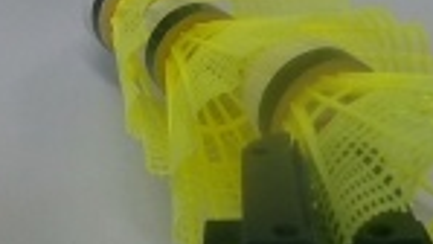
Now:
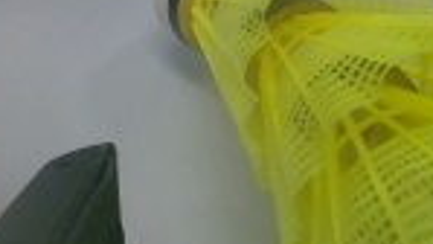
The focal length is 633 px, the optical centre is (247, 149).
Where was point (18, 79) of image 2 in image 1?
out of view
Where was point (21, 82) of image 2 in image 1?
out of view
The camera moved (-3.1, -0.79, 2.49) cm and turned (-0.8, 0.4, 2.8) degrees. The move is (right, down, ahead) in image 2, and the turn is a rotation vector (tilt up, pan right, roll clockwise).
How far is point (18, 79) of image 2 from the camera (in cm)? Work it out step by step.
In image 1: out of view, so can't triangulate
Depth by eye ≈ 18.6 cm
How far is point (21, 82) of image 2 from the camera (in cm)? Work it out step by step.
In image 1: out of view, so can't triangulate
Depth by eye ≈ 18.5 cm
